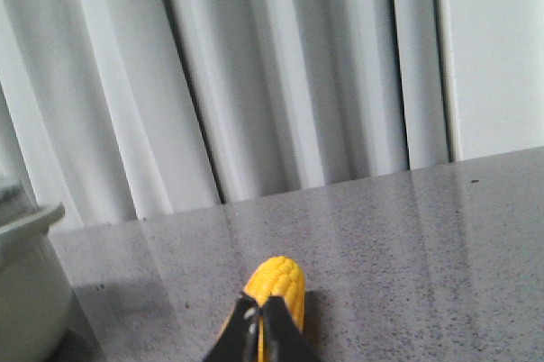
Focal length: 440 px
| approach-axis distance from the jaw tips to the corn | 0.179 metres |
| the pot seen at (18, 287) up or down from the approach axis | down |
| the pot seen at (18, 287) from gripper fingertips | 0.267 metres |
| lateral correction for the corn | 0.016 metres right |
